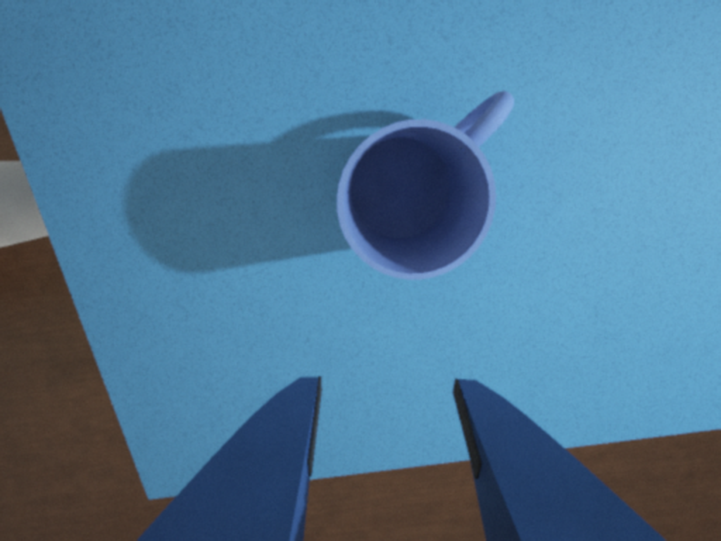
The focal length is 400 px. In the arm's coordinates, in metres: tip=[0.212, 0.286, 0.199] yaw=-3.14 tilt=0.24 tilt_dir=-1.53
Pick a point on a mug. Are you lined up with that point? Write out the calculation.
Mug: pixel (421, 193)
Spot straight below the gripper: (375, 260)
Error right in the image ≈ 0.030 m
Error up in the image ≈ 0.049 m
Image right, in the arm's axes = (cos(yaw), sin(yaw)) = (cos(-3.14), sin(-3.14)) = (-1.000, -0.002)
Image up, in the arm's axes = (-sin(yaw), cos(yaw)) = (0.002, -1.000)
Move = error right × image right + error up × image up = 0.030 × (-1.000, -0.002) + 0.049 × (0.002, -1.000) = (-0.030, -0.049) m
Target = tip + move = (0.212, 0.286) + (-0.030, -0.049) = (0.182, 0.237) m
Distance to move = √((-0.030)² + (-0.049)²) = 0.057 m
Lined up (within 0.02 m)? 0.057 ≥ 0.02, so no
